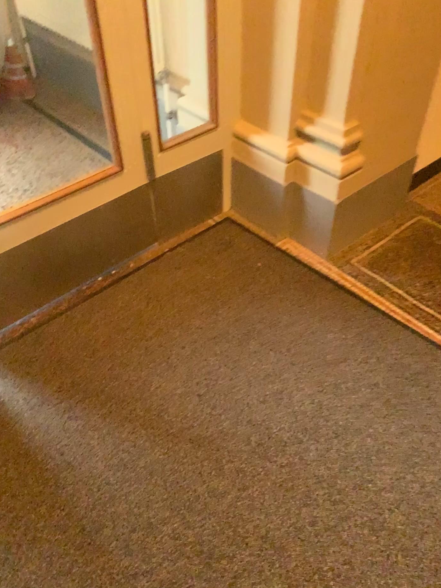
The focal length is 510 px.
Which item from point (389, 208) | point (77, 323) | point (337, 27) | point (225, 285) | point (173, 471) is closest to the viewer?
point (173, 471)

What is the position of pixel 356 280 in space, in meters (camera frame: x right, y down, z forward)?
(0.55, -0.05, 2.04)

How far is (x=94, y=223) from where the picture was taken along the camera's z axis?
1.90m

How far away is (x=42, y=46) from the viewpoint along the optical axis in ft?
10.7

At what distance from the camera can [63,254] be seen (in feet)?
6.17

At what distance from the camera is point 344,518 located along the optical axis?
1350 mm

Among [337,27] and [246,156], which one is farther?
[246,156]

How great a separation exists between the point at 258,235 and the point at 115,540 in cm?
139

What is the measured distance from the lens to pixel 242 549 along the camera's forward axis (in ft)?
4.26

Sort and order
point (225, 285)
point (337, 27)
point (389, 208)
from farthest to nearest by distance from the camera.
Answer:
point (389, 208), point (225, 285), point (337, 27)

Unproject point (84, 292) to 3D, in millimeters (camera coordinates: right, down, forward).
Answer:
(-537, -6, 2003)

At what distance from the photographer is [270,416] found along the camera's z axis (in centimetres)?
159

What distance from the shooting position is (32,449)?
151 centimetres

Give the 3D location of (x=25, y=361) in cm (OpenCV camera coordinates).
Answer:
(-68, 23, 176)

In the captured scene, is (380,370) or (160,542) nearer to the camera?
(160,542)

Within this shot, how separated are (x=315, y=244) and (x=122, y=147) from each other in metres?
0.87

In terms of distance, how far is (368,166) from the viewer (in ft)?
6.61

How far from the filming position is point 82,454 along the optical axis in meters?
1.50

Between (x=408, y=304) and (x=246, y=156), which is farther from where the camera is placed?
(x=246, y=156)

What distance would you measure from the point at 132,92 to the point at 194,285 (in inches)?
29.4

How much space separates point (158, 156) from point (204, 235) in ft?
1.45

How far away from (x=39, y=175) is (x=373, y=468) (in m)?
2.16

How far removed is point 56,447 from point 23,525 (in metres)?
0.23
